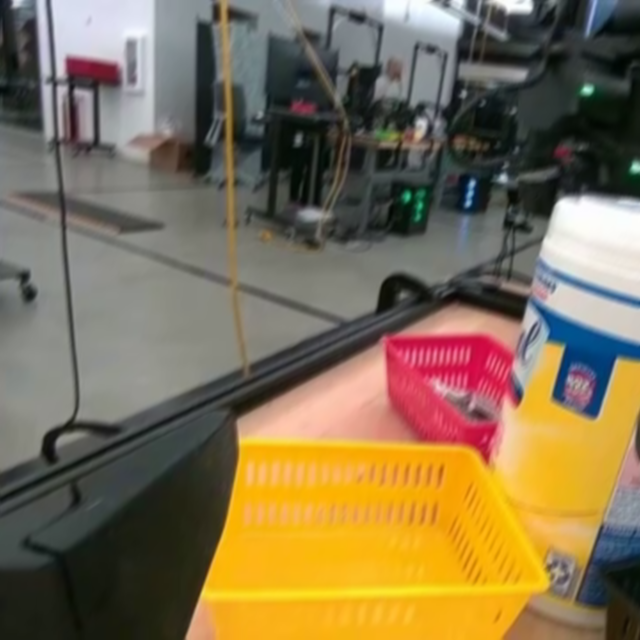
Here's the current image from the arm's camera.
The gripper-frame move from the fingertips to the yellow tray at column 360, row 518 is 0.9 inches to the left, 6.7 inches down and 7.5 inches forward.
